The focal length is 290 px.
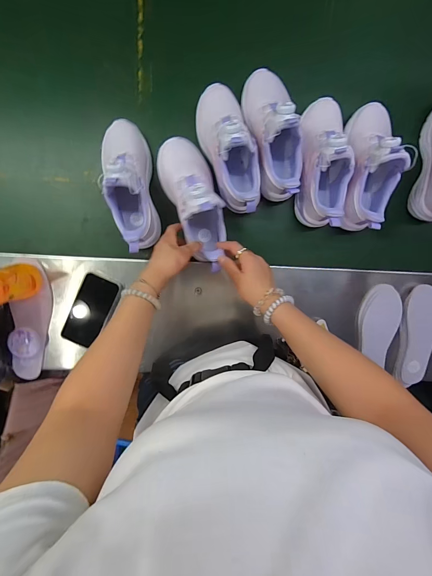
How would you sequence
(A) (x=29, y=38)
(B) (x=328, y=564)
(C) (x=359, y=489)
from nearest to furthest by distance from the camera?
(B) (x=328, y=564) → (C) (x=359, y=489) → (A) (x=29, y=38)

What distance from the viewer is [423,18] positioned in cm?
61.8

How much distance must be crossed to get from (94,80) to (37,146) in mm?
167

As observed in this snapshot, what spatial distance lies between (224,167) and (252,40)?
1.045 feet

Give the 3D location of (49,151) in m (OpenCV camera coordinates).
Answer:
(-0.325, -0.266, 0.568)

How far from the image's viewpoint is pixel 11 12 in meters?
0.53

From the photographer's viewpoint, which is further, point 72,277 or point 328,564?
point 72,277

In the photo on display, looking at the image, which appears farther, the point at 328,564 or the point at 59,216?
the point at 59,216

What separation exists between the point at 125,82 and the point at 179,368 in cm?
54.9

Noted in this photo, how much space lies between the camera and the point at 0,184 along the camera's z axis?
578 millimetres

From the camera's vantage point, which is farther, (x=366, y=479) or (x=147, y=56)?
(x=147, y=56)

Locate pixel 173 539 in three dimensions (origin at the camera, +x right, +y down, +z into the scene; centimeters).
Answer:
(-2.2, 13.0, 15.0)

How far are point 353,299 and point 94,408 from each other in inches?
20.50

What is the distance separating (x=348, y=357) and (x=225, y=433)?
8.99 inches

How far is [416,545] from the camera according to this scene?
0.15 metres

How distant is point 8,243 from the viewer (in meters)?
0.62

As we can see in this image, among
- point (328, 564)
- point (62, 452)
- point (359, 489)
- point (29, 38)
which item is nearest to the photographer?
point (328, 564)

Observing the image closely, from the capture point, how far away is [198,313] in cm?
59.7

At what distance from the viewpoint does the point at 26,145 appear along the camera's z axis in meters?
0.56

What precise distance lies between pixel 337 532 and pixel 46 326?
600 millimetres

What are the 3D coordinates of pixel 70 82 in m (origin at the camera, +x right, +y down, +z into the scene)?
(-0.281, -0.396, 0.558)

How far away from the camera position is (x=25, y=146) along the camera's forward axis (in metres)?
0.56
